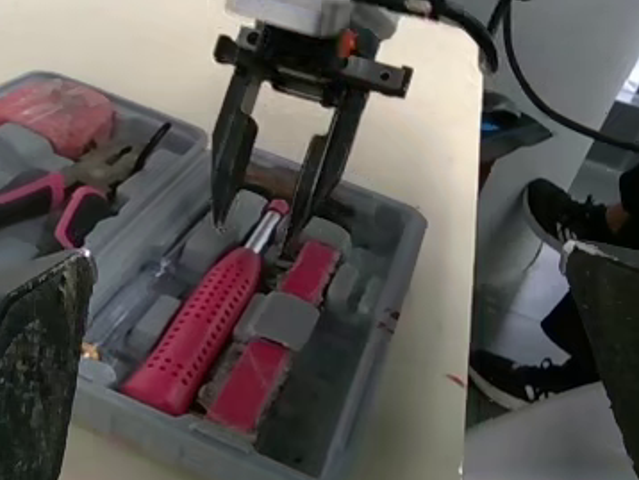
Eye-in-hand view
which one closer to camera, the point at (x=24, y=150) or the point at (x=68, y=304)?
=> point at (x=68, y=304)
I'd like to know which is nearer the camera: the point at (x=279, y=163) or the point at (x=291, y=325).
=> point at (x=291, y=325)
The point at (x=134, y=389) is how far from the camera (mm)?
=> 222
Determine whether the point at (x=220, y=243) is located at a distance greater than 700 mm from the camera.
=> No.
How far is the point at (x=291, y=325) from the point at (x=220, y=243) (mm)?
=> 56
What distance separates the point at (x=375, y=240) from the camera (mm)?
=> 345
